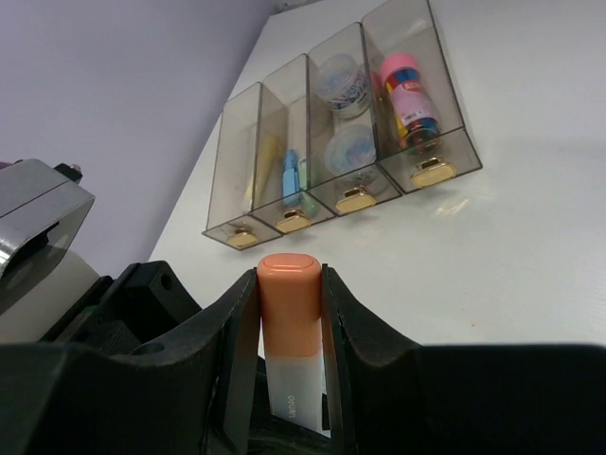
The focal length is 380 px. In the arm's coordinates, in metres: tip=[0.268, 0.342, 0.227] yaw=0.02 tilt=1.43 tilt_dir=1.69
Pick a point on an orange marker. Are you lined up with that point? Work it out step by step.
Orange marker: pixel (289, 277)
Spot straight below the gripper: (291, 278)
Offset right in the image ≈ 0.011 m
Offset up in the image ≈ -0.007 m
Image right, in the arm's axes = (cos(yaw), sin(yaw)) = (cos(0.02), sin(0.02)) = (1.000, 0.020)
Image up, in the arm's axes = (-sin(yaw), cos(yaw)) = (-0.020, 1.000)
Move = offset right × image right + offset up × image up = 0.011 × (1.000, 0.020) + (-0.007) × (-0.020, 1.000) = (0.011, -0.007) m
New position = tip + move = (0.268, 0.342) + (0.011, -0.007) = (0.279, 0.335) m
Length of the move = √(0.011² + (-0.007)²) = 0.013 m
Lined up (within 0.02 m)? 0.013 < 0.02, so yes
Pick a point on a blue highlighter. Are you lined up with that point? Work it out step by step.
Blue highlighter: pixel (289, 168)
Spot straight below the gripper: (291, 278)
Offset right in the image ≈ -0.158 m
Offset up in the image ≈ 0.256 m
Image right, in the arm's axes = (cos(yaw), sin(yaw)) = (cos(0.02), sin(0.02)) = (1.000, 0.020)
Image up, in the arm's axes = (-sin(yaw), cos(yaw)) = (-0.020, 1.000)
Move = offset right × image right + offset up × image up = -0.158 × (1.000, 0.020) + 0.256 × (-0.020, 1.000) = (-0.163, 0.253) m
New position = tip + move = (0.268, 0.342) + (-0.163, 0.253) = (0.105, 0.595) m
Length of the move = √((-0.163)² + 0.253²) = 0.301 m
Lined up (within 0.02 m)? 0.301 ≥ 0.02, so no
